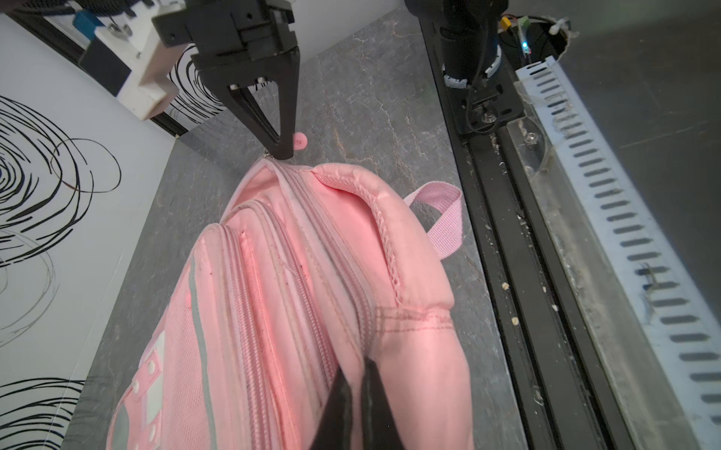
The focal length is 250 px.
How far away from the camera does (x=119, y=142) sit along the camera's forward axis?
0.637 meters

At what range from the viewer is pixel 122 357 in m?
0.447

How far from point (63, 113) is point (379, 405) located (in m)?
0.867

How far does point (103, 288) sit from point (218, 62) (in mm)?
644

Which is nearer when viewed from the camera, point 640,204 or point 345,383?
point 345,383

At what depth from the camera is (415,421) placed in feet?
0.300

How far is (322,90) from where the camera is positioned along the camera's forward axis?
48.9 cm

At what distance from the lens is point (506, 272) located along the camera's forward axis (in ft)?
0.789

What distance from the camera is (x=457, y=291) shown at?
0.248m

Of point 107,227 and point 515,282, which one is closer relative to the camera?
point 515,282

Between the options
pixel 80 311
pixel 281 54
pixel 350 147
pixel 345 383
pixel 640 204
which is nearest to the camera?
pixel 345 383

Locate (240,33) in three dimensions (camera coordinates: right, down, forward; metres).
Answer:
(-0.072, -0.111, 0.152)

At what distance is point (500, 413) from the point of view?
0.201m

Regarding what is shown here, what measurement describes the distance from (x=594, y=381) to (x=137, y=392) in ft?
1.166

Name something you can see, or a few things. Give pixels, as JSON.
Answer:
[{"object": "padded handle", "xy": [382, 233]}, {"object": "student bag", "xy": [273, 291]}]

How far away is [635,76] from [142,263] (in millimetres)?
823

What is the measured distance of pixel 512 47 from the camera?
329mm

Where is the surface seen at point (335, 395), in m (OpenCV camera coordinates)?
(-0.007, 0.046, 0.074)
